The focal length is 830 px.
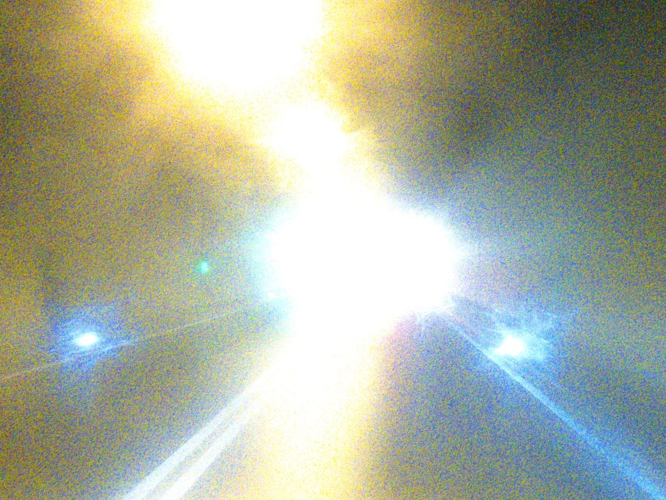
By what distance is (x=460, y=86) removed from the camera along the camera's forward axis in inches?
641

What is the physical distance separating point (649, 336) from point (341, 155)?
656 inches

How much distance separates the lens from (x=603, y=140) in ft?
43.1

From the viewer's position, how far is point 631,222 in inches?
479

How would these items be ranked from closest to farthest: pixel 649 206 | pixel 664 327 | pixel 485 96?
1. pixel 664 327
2. pixel 649 206
3. pixel 485 96

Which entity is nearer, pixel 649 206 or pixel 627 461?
pixel 627 461

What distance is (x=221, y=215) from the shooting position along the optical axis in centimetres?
3361

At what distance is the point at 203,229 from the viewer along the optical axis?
31.0 meters

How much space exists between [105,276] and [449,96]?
9377mm

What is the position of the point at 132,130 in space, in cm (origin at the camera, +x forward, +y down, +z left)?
(2024, -270, 474)

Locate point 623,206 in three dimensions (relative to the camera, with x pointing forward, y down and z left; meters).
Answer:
(11.82, -0.61, -4.23)

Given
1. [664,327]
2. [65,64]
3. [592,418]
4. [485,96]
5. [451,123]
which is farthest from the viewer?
[451,123]

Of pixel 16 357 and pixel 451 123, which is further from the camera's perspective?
pixel 451 123

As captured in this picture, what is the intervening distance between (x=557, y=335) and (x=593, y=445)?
10283mm

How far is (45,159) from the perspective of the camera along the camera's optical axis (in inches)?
659

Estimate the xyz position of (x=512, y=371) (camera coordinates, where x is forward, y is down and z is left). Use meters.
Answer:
(13.10, 1.85, -2.88)

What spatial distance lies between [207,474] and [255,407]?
10.1ft

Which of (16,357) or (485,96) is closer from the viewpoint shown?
(16,357)

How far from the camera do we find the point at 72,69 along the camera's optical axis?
1465 cm

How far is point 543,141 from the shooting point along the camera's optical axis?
17.3 metres

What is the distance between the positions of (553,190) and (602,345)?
5396 millimetres

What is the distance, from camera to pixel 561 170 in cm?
1667

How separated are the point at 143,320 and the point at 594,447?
55.1ft
